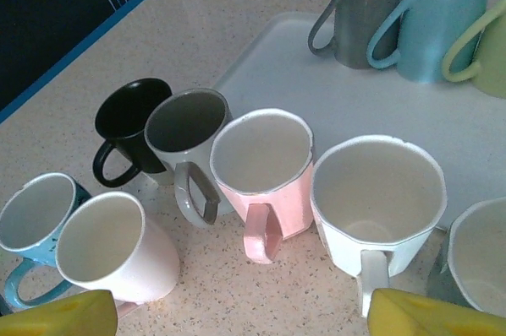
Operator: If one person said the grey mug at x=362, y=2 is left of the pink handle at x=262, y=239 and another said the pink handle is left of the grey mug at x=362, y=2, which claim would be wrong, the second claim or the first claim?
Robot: The first claim.
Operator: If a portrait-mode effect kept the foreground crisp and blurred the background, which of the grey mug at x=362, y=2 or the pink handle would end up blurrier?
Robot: The grey mug.
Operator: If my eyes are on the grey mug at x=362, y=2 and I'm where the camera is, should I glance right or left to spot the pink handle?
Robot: Left.
